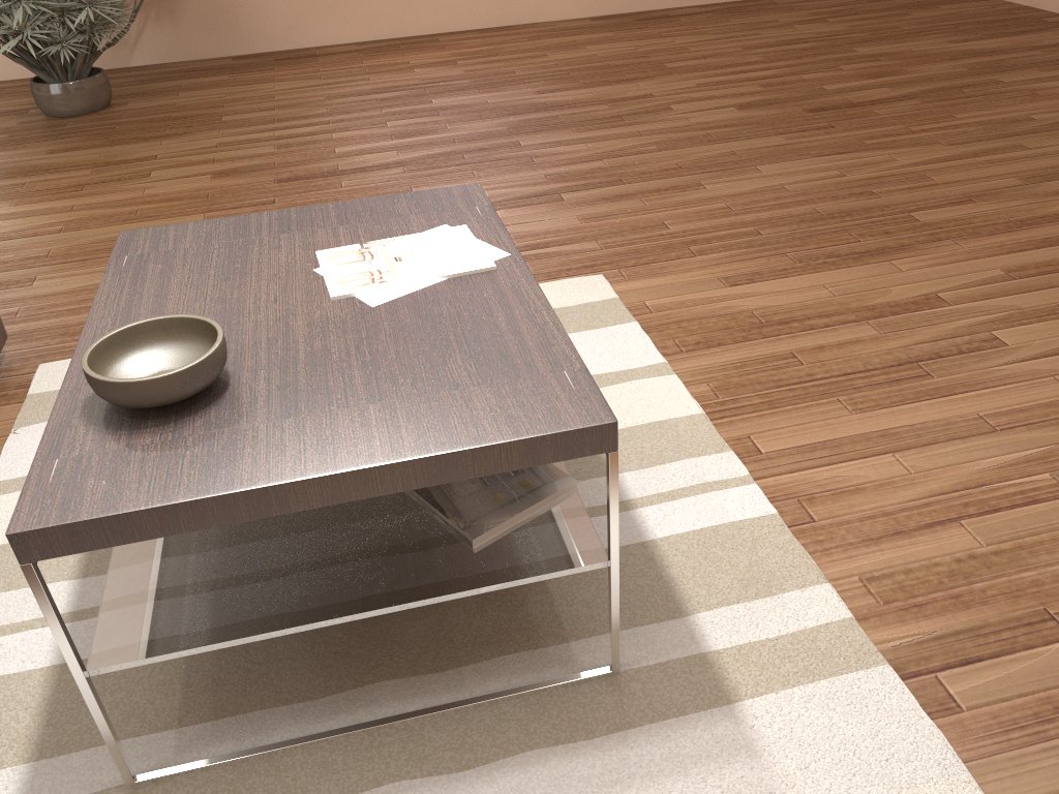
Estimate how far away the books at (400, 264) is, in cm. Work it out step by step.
Endpoints: (327, 290), (509, 253)
True size ≈ 38.4 cm
Size in pixels = √((509 - 327)² + (290 - 253)²) = 186 px
Focal length ≈ 920 px
Depth = focal length × true size / size in pixels = 920 × 38.4 / 186 = 189.9 cm
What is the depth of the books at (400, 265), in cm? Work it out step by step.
Endpoints: (327, 290), (508, 252)
True size ≈ 38.2 cm
Size in pixels = √((508 - 327)² + (290 - 252)²) = 185 px
Depth = focal length × true size / size in pixels = 920 × 38.2 / 185 = 190.0 cm
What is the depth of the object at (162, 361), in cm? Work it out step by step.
Endpoints: (86, 378), (226, 343)
True size ≈ 23.6 cm
Size in pixels = √((226 - 86)² + (378 - 343)²) = 144 px
Depth = focal length × true size / size in pixels = 920 × 23.6 / 144 = 150.8 cm
